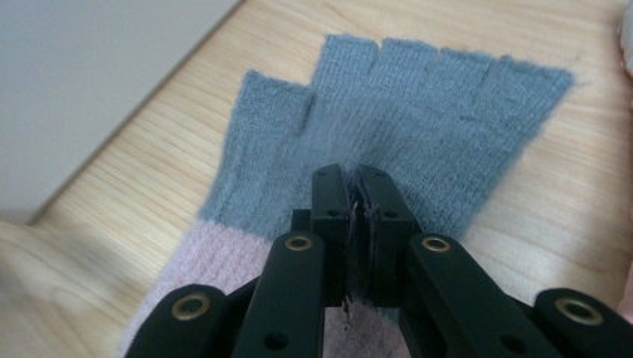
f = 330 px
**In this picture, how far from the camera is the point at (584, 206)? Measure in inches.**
Roughly 6 in

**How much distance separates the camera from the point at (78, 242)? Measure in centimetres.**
Roughly 16 cm

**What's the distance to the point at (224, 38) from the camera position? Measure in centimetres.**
Roughly 21 cm

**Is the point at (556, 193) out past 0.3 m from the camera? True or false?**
False

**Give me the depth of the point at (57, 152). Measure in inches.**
Roughly 6 in

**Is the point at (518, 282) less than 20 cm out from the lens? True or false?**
True

